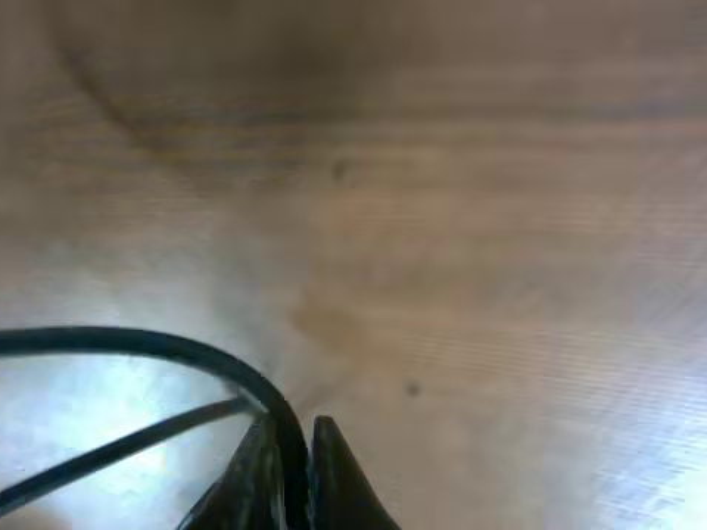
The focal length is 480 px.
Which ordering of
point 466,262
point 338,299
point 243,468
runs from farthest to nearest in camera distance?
point 338,299, point 466,262, point 243,468

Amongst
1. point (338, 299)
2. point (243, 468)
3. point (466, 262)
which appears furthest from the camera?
point (338, 299)

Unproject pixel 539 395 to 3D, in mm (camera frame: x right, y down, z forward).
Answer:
(71, 50, 193)

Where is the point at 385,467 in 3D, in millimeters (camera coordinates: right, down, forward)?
(14, 92, 219)

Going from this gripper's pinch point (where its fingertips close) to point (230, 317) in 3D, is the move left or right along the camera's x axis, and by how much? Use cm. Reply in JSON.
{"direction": "left", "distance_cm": 5.1}

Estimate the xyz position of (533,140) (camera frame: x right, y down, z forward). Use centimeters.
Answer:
(6.4, -4.5, 17.9)

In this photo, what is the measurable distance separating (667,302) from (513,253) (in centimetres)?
5.2

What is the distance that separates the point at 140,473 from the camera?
0.890 ft

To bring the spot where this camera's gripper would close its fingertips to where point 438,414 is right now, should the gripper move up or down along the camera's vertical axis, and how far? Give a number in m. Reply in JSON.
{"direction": "down", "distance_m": 0.029}

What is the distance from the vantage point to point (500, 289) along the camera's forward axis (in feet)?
0.63

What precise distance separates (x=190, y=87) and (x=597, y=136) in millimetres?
174

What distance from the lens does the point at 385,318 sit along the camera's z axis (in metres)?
0.21

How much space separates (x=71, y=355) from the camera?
0.28m

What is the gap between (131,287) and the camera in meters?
0.25

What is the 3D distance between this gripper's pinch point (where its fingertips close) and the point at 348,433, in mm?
135

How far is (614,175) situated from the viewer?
0.568 ft

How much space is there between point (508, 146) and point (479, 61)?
33 millimetres

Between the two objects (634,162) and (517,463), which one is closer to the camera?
(634,162)

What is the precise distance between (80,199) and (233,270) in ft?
0.35

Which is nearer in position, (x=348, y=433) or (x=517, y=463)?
(x=517, y=463)

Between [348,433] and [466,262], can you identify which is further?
[348,433]

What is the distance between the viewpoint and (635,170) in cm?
17.1

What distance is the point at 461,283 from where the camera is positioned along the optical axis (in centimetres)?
19.5

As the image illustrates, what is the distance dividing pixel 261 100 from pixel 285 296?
0.294 ft

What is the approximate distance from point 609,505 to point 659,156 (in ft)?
0.42

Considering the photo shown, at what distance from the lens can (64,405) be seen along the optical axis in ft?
0.94

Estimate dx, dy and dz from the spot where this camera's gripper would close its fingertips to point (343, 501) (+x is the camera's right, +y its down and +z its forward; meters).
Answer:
(0.009, -0.005, -0.033)
